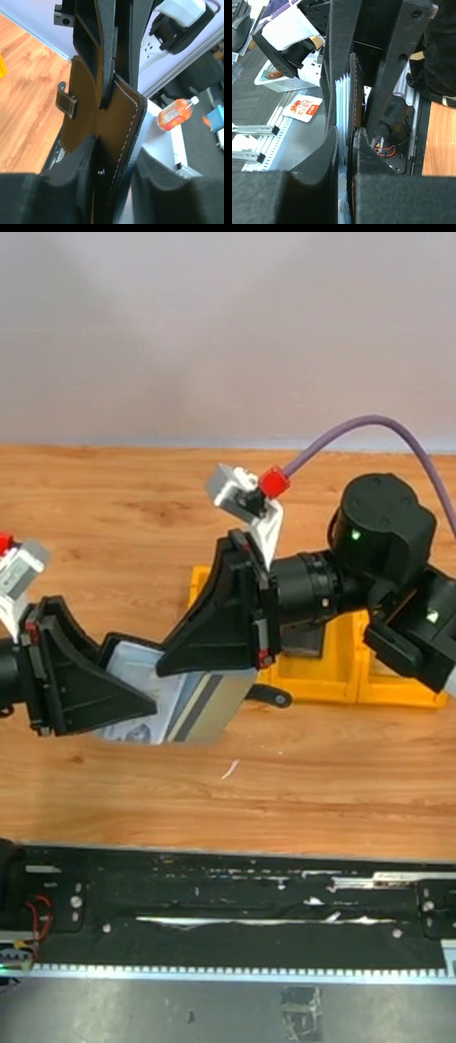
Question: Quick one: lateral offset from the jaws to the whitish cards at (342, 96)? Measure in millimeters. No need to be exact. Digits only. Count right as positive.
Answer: -5

